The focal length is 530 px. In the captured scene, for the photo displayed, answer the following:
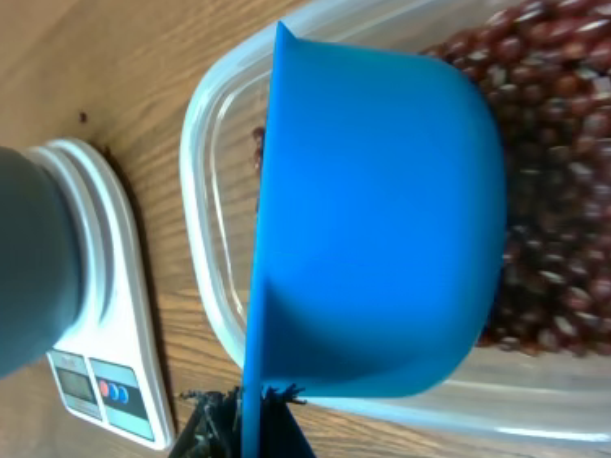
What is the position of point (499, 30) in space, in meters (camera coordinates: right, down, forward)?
(0.050, -0.052, 0.142)

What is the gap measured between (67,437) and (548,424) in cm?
44.6

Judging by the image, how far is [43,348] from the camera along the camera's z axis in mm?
316

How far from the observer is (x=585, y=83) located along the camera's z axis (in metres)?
0.133

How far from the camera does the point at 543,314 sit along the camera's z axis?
0.473ft

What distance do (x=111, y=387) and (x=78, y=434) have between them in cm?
14.0

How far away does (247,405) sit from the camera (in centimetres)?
7.9

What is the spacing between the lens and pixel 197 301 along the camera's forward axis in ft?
1.038

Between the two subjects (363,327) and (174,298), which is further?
(174,298)

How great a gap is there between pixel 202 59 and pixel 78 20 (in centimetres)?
14.5

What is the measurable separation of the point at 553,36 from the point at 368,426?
0.181 meters

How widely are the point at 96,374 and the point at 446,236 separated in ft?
1.125

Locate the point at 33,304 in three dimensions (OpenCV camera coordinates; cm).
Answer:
(-15.6, 4.3, 28.7)

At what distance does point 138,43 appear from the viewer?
321mm

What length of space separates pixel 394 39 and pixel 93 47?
277mm

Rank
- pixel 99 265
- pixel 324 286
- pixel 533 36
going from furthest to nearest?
pixel 99 265 → pixel 533 36 → pixel 324 286

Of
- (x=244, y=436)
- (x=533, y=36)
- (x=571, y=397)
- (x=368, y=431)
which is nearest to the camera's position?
(x=244, y=436)

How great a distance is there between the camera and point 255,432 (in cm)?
7.5

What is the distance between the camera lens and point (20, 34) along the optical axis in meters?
0.430

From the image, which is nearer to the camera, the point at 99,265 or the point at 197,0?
the point at 197,0

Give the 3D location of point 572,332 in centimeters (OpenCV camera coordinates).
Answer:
(6.7, 2.6, 14.0)

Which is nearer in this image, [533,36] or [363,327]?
[363,327]

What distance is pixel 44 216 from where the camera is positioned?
29.8 cm
